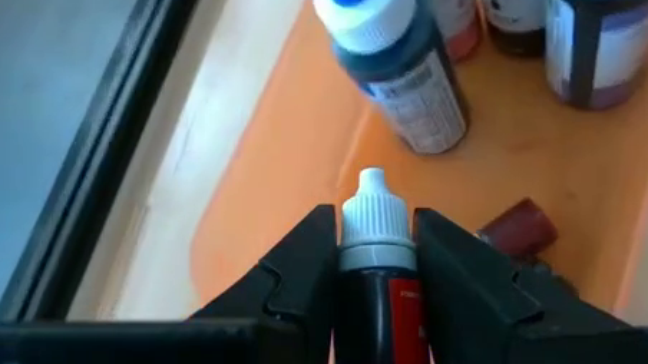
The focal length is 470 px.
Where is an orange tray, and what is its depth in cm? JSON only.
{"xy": [569, 156], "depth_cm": 18.4}
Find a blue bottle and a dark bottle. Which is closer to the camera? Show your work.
Blue bottle: pixel (374, 16), depth ≈ 12.7 cm
Dark bottle: pixel (382, 340), depth ≈ 8.4 cm
Comparison: 8.4 < 12.7
Closer to the camera: dark bottle
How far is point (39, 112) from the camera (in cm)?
177.8
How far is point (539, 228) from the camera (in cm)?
15.6
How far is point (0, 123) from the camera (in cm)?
185.5
